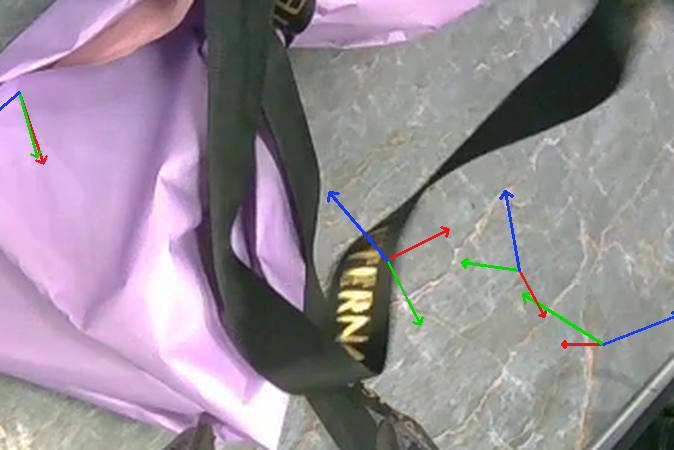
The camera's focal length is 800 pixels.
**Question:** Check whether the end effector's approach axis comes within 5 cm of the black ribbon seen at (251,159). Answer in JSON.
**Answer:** {"value": true}

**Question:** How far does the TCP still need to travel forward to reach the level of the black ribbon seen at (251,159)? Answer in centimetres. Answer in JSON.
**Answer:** {"value_cm": 13}

